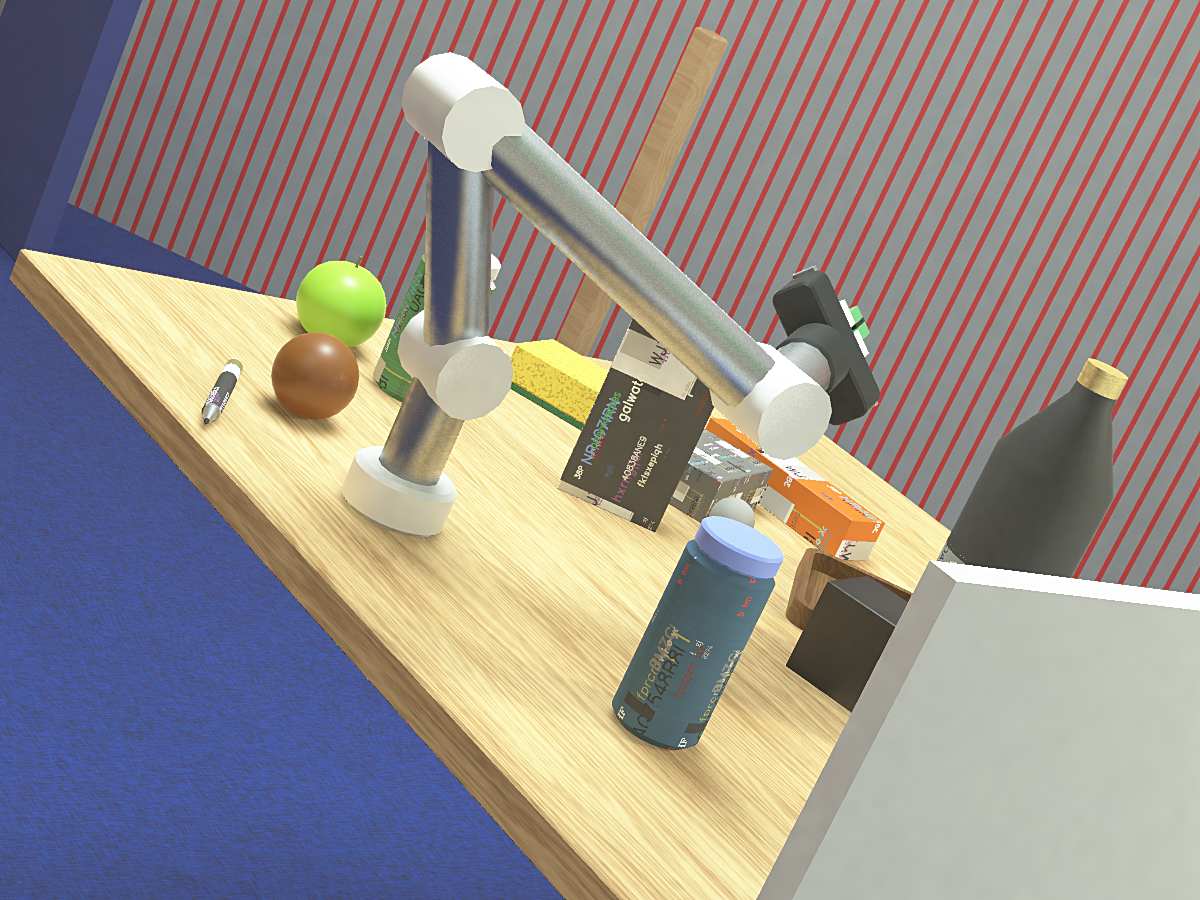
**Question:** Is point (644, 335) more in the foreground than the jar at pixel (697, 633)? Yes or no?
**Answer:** no

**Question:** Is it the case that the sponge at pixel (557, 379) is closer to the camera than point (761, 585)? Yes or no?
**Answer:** no

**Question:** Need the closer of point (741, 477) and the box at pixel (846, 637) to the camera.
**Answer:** the box at pixel (846, 637)

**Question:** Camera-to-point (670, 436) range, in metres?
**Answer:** 1.85 m

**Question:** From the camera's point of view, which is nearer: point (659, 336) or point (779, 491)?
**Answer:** point (659, 336)

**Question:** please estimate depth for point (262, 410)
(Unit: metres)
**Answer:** 1.75 m

